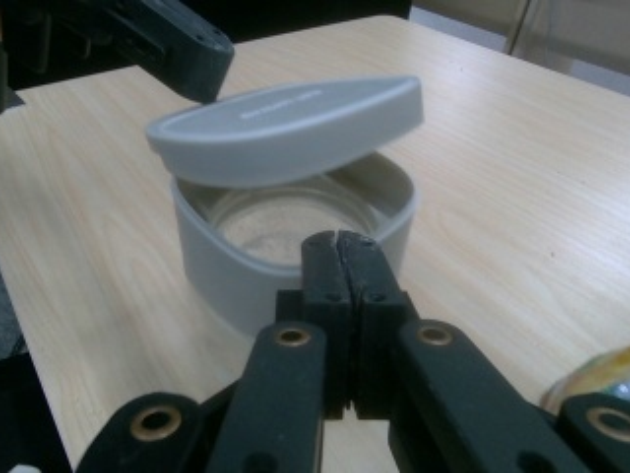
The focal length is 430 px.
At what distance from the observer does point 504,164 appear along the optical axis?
362mm

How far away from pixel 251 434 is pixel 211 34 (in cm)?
15.3

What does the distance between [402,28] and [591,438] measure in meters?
0.66

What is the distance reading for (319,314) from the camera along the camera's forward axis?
3.01 inches

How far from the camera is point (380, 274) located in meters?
0.09

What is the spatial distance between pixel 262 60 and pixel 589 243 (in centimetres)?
39.0

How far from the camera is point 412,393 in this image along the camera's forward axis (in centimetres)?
6.4

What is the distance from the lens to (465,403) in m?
0.06

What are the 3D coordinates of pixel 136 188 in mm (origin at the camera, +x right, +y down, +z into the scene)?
(-133, -36, 313)

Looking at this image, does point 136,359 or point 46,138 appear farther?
point 46,138

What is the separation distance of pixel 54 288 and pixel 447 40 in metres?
0.57

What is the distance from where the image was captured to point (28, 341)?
212mm

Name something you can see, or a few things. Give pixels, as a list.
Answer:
- white container (215, 259)

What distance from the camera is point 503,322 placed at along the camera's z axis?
9.40 inches

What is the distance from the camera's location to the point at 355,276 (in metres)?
0.09

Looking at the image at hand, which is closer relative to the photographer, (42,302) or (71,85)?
(42,302)

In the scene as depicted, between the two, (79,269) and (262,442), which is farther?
(79,269)

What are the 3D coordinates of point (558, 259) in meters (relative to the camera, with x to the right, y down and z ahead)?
(0.155, 0.014, 0.279)
